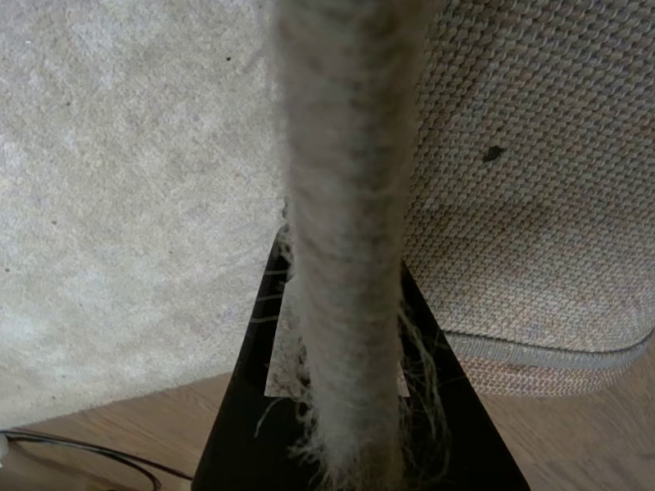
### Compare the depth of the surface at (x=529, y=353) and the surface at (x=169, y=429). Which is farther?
the surface at (x=169, y=429)

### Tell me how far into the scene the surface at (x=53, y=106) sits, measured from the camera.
roughly 10.6 in

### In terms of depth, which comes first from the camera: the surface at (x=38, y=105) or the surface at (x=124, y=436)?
the surface at (x=38, y=105)

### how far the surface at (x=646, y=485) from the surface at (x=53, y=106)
roughly 24.1 in

